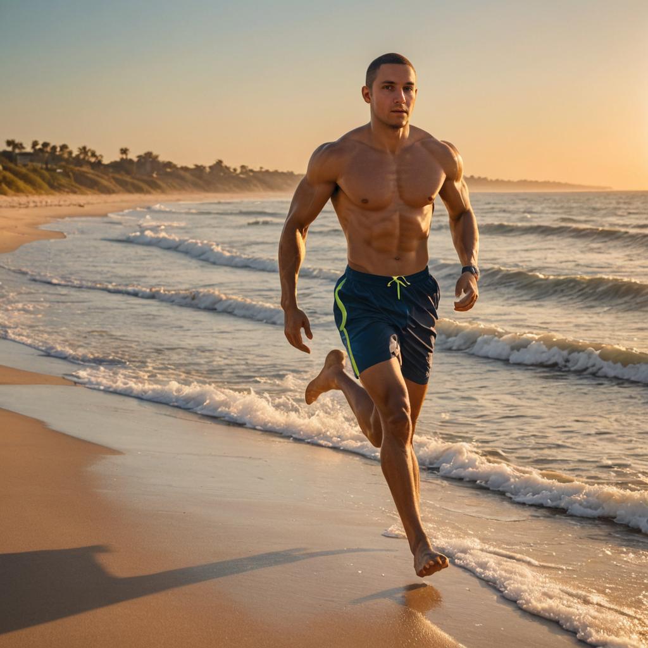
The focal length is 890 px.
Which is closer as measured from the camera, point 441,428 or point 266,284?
point 441,428

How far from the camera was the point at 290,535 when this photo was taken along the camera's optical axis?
427 centimetres

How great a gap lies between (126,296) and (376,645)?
14076 millimetres

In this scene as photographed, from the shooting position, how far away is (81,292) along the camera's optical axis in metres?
16.5

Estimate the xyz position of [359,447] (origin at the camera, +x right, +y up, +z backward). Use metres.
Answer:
(0.26, -0.89, -6.49)

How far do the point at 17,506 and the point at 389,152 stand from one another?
2.49 m

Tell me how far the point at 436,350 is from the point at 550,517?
6972mm

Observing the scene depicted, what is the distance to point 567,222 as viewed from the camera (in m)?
41.8

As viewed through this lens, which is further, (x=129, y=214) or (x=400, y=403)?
(x=129, y=214)

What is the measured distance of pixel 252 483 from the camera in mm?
5281

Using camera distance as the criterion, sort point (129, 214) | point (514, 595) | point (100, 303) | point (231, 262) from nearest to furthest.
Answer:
point (514, 595)
point (100, 303)
point (231, 262)
point (129, 214)

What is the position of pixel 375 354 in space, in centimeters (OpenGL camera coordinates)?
(23, -14, -401)

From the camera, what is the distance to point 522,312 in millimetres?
15422

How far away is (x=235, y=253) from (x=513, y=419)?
71.6 feet

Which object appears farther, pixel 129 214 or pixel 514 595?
pixel 129 214

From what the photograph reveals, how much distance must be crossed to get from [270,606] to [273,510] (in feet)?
4.33

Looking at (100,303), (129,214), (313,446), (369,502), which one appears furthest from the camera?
(129,214)

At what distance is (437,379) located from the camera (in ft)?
31.0

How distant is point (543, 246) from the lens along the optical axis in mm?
30000

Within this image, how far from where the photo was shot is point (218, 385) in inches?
343

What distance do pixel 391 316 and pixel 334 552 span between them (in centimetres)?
111

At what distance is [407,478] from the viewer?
3.74 m

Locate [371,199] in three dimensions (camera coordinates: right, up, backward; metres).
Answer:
(0.22, 0.58, -4.18)
